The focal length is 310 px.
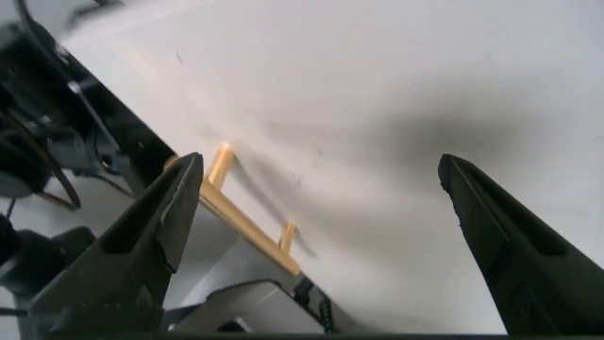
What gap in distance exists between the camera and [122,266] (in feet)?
0.226

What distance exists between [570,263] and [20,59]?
1.071ft

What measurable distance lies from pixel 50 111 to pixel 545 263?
304mm

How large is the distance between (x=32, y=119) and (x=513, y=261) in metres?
0.316

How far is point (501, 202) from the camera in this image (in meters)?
0.089

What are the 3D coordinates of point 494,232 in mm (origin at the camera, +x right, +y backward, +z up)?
(53, -85, -17)

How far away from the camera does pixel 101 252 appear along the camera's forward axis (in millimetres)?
72

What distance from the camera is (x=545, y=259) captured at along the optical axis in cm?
7.1

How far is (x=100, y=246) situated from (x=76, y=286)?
0.039 feet

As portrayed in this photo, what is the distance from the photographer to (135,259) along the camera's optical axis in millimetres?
71

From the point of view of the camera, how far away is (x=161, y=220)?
83 mm

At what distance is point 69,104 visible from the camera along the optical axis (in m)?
0.237

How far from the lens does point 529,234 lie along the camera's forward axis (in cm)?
7.8

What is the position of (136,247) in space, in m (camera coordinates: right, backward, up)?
(-0.039, -0.074, -0.019)

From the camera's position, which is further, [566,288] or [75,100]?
[75,100]

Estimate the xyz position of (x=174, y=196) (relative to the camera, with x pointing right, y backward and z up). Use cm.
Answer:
(-3.7, -9.1, -0.8)

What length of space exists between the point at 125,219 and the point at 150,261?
13mm

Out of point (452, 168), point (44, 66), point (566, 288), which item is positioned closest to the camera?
point (566, 288)

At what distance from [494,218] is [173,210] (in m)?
0.090

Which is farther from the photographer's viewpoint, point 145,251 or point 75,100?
point 75,100

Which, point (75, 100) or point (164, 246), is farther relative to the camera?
point (75, 100)

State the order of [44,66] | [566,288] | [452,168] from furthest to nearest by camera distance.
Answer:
1. [44,66]
2. [452,168]
3. [566,288]

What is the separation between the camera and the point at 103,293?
62mm
